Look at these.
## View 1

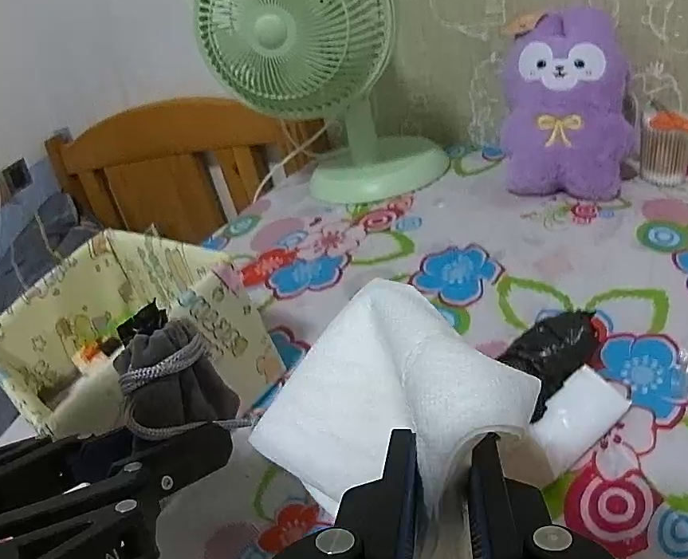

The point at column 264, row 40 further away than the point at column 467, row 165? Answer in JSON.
{"answer": false}
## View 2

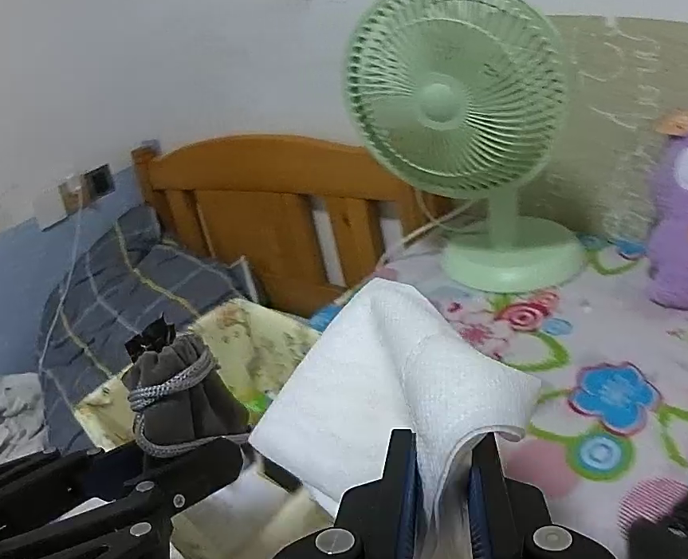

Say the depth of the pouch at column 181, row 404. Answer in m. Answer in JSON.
{"answer_m": 0.18}
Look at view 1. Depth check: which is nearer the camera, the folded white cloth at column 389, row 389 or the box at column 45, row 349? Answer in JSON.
{"answer": "folded white cloth"}
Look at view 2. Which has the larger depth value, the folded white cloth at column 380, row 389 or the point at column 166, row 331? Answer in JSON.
{"answer": "point at column 166, row 331"}
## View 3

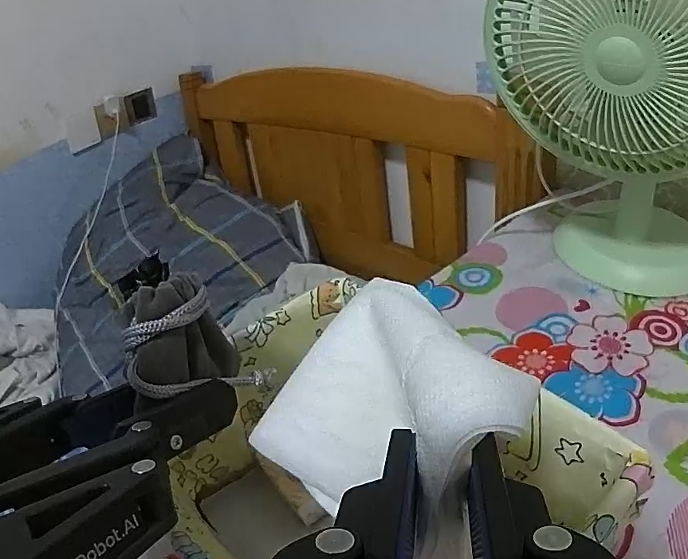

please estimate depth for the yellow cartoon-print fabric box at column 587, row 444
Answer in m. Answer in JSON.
{"answer_m": 0.17}
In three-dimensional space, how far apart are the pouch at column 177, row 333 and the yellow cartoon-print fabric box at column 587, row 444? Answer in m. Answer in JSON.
{"answer_m": 0.17}
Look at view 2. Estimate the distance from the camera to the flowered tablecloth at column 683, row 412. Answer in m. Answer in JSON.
{"answer_m": 0.30}
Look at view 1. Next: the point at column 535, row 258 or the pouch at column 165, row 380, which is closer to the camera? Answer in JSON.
{"answer": "pouch at column 165, row 380"}
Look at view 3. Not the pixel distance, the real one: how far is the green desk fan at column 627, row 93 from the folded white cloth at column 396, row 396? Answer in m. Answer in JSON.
{"answer_m": 0.27}
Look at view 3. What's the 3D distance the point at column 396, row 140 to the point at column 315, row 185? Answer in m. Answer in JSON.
{"answer_m": 0.25}
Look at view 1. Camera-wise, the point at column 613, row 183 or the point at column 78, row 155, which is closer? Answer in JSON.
{"answer": "point at column 613, row 183"}
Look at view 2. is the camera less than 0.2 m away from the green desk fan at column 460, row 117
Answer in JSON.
{"answer": false}
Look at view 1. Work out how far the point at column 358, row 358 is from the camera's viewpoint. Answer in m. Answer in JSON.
{"answer_m": 0.15}
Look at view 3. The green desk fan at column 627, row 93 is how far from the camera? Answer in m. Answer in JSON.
{"answer_m": 0.27}
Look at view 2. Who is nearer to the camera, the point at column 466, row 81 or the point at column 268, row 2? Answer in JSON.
{"answer": "point at column 466, row 81"}
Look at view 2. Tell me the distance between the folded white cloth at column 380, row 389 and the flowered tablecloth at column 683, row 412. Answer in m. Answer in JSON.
{"answer_m": 0.30}
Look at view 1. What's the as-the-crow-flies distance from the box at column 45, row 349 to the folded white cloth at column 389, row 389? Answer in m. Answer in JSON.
{"answer_m": 0.35}
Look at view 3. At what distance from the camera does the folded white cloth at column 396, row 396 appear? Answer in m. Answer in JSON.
{"answer_m": 0.13}
